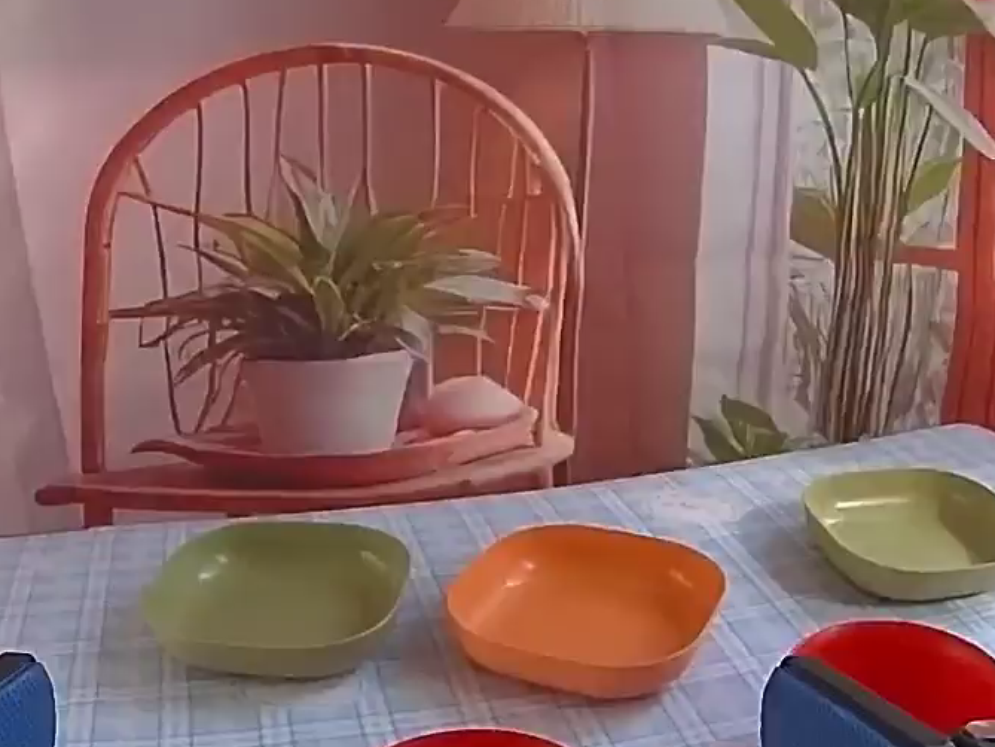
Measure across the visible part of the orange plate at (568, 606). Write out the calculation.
Actual size ≈ 14.6 cm
Edges: (454, 583), (702, 633)
Apparent size = √((702 - 454)² + (633 - 583)²) = 253 px
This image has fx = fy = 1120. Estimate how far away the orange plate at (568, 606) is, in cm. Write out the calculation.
Distance = focal length × actual size / apparent size = 1120 × 14.6 / 253 = 64.6 cm
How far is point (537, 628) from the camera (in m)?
0.633
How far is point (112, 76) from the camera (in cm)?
81.5
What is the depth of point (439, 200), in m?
0.898
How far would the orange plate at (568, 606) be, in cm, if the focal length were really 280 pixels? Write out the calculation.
Distance = focal length × actual size / apparent size = 280 × 14.6 / 253 = 16.2 cm
